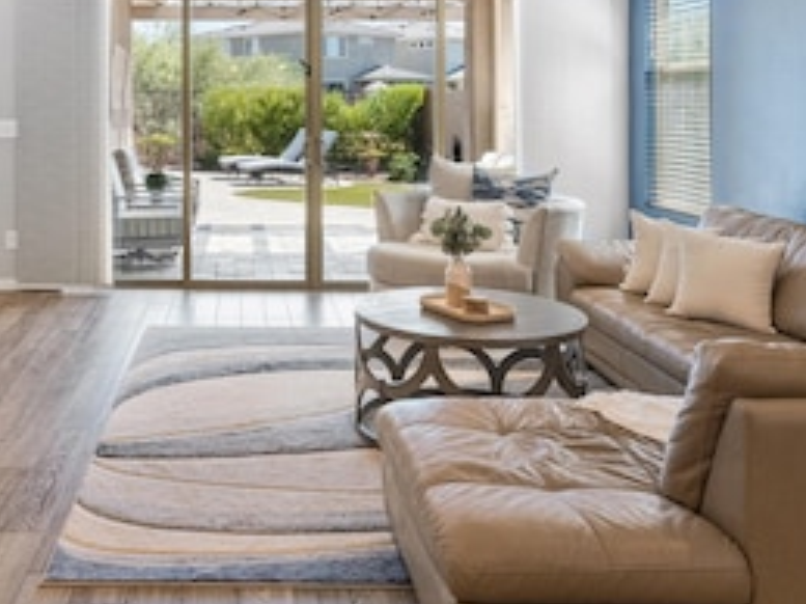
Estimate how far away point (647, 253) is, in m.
5.090
